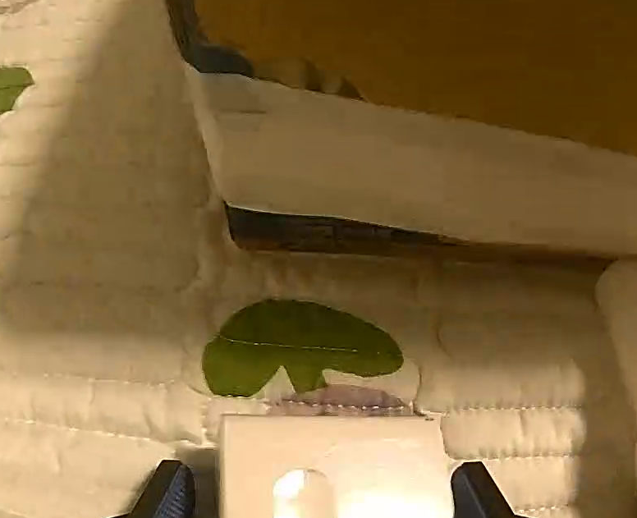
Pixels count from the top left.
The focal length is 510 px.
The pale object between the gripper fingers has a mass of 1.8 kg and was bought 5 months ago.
Question: Tell me the distance from the viewpoint to point column 267, row 239. [cm] Use a full sentence.
Answer: Looking through the camera, point column 267, row 239 is about 13.7 cm away.

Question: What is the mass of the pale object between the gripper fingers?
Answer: The pale object between the gripper fingers has a mass of 1.8 kg.

Question: What depth does the camera see point column 297, row 511 at? [cm] Use a full sentence.
Answer: Relative to the camera, point column 297, row 511 sits at a depth of 9.0 cm.

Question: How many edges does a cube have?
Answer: Twelve edges

Question: Could you estimate how far the point at column 503, row 26 is from the camera? [cm] Use a full sentence.
Answer: Measured from the camera, the point at column 503, row 26 is 6.9 cm away.

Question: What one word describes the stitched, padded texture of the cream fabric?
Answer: Quilted

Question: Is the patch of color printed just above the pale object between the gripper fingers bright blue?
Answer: No, it's green.

Question: Point column 348, row 243 — depth? [cm] Use a full sentence.
Answer: The depth at point column 348, row 243 is 13.6 cm.

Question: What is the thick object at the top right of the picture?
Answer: It looks like a thick book.

